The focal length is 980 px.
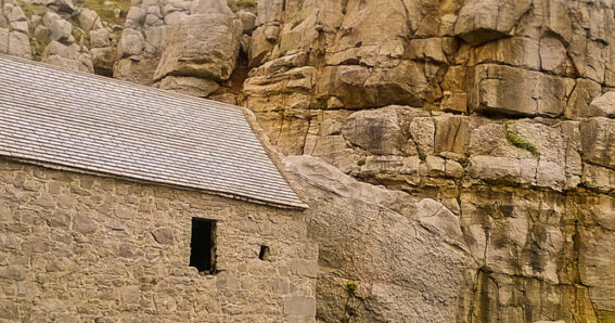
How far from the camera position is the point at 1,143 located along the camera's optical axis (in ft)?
78.3

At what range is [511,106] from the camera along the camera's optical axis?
37.6 meters

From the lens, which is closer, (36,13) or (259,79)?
(259,79)

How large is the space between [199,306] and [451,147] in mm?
14449

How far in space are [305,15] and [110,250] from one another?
20.4 meters

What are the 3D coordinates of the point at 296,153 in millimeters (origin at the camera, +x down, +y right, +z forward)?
(-323, -419, 38842)

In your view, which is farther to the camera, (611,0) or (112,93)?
(611,0)

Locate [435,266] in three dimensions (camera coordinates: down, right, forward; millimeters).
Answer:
(3304, 4041, 30800)

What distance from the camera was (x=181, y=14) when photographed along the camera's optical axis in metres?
47.0

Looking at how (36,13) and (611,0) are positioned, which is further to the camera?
(36,13)

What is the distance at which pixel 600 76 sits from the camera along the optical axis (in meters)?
39.3

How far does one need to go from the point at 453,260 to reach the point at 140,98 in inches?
437

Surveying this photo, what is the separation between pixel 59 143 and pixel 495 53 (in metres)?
19.6

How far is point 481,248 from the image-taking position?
3378 cm

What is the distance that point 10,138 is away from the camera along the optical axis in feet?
79.7

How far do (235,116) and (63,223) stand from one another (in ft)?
28.8

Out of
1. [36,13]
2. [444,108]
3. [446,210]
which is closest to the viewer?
[446,210]

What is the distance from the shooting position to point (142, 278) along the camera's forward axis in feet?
81.2

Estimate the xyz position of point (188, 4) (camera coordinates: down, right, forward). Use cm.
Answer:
(-796, -604, 5022)

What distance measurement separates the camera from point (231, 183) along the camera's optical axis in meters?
27.1

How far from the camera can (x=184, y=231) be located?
84.4 feet

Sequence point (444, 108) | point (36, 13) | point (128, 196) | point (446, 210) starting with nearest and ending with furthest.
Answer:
point (128, 196), point (446, 210), point (444, 108), point (36, 13)

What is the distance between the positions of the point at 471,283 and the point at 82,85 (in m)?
14.0
